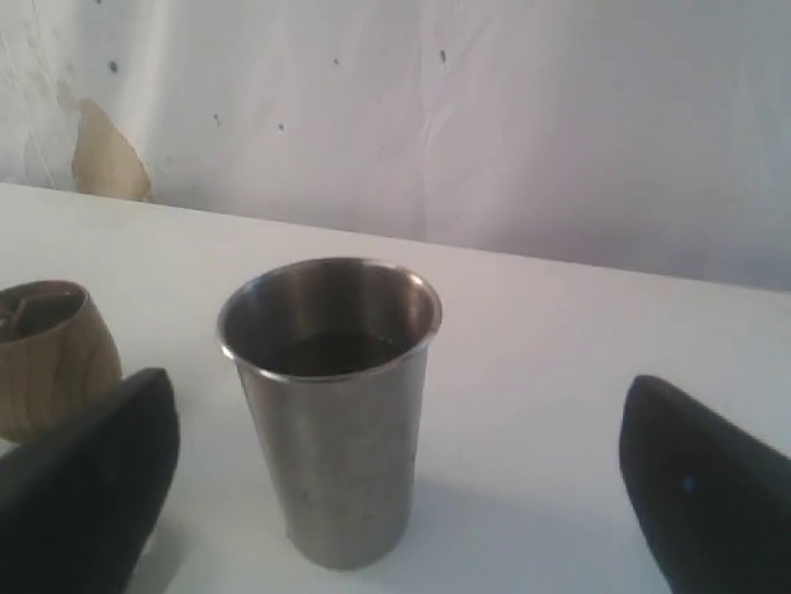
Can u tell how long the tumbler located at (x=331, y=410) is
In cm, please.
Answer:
13.2
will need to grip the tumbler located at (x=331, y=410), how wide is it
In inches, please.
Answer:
2.8
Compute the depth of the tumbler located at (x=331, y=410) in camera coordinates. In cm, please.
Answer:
21.6
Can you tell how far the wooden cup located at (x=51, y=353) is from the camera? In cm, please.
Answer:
33.5
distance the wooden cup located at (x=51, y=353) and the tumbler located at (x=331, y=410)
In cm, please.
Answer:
20.4
